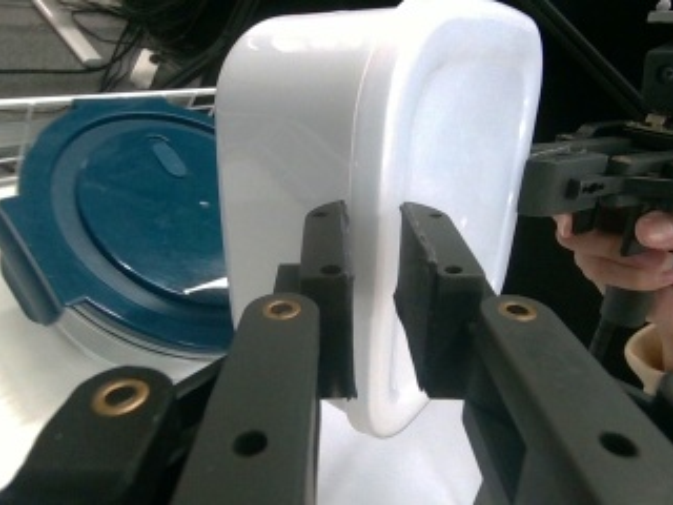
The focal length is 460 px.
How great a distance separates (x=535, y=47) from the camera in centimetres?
17.2

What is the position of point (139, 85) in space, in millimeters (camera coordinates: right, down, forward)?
(-806, -686, 1861)

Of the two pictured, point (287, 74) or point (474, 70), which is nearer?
point (287, 74)

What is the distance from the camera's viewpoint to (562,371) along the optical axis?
0.063m

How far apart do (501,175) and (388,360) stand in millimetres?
99

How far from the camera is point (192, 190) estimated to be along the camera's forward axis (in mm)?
224

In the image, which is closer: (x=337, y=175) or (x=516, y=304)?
(x=516, y=304)

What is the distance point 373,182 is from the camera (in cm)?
11.7

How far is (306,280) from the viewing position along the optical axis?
0.081 m

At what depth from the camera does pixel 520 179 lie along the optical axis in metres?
0.195

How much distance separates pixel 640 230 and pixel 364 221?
0.142m

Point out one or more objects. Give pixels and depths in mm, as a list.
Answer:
- dark blue lid (123, 221): 192 mm
- tub (371, 137): 113 mm

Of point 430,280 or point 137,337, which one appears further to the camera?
point 137,337

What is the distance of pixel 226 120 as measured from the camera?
15.6 centimetres

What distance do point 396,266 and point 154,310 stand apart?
10.4 cm

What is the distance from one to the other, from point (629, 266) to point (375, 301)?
0.563ft

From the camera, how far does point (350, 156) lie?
119 mm

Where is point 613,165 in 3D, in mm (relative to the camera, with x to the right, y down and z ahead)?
(117, -37, 190)
